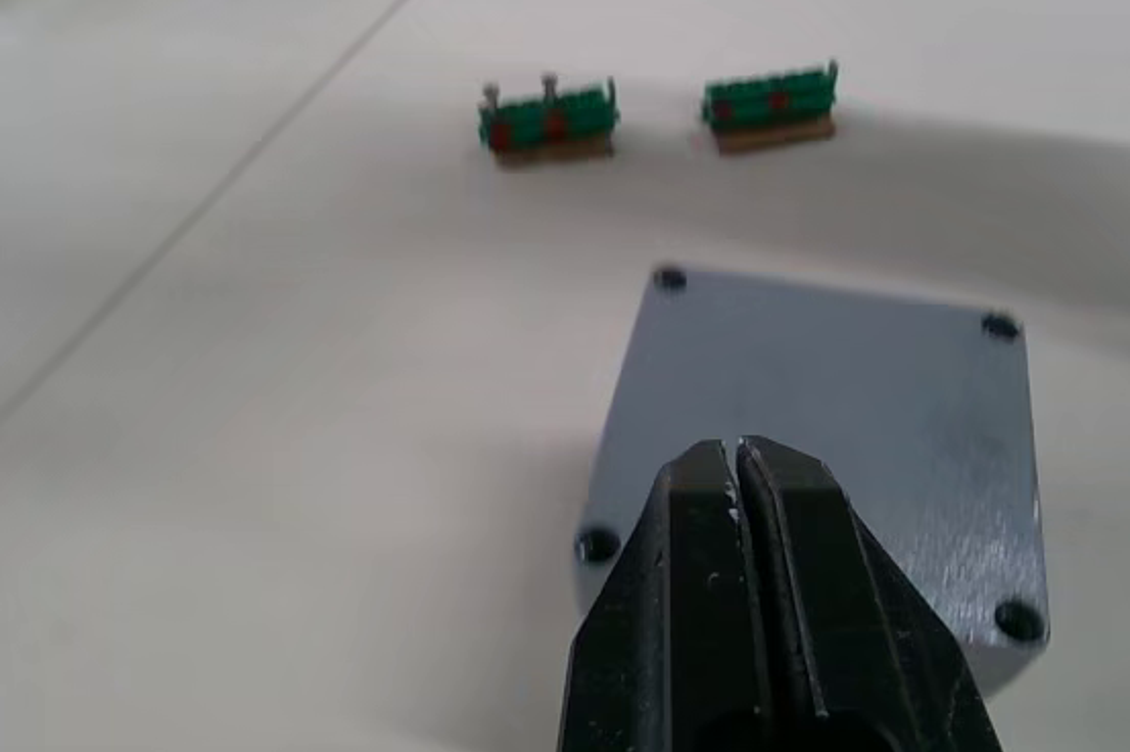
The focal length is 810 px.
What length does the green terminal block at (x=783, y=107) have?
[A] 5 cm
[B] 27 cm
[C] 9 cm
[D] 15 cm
A
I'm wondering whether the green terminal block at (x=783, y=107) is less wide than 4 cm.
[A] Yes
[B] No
A
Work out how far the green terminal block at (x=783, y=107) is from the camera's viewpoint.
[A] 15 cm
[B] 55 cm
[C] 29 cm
C
